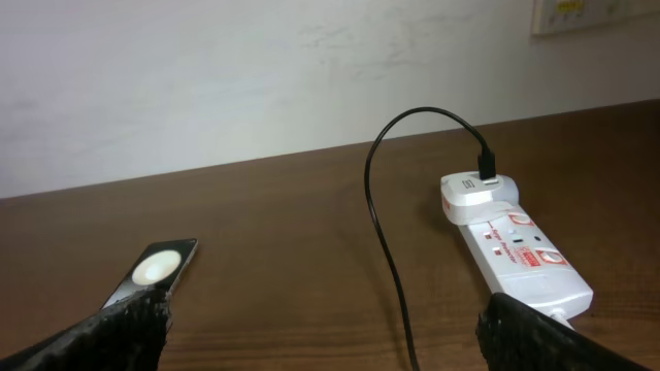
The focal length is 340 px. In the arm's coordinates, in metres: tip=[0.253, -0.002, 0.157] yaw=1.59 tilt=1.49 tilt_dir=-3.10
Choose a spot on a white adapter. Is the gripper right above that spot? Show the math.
White adapter: at (476, 196)
Spot straight below the gripper: below the picture
Offset right in the picture ≈ 0.125 m
Offset up in the picture ≈ 0.214 m
Picture right, in the arm's axes = (cos(yaw), sin(yaw)) = (cos(1.59), sin(1.59)) = (-0.019, 1.000)
Picture up, in the arm's axes = (-sin(yaw), cos(yaw)) = (-1.000, -0.019)
Move = offset right × picture right + offset up × picture up = 0.125 × (-0.019, 1.000) + 0.214 × (-1.000, -0.019) = (-0.216, 0.121) m
Goal = tip + move = (0.253, -0.002) + (-0.216, 0.121) = (0.037, 0.119) m
Length of the move = √((-0.216)² + 0.121²) = 0.248 m
Lined up (within 0.02 m)? 0.248 ≥ 0.02, so no
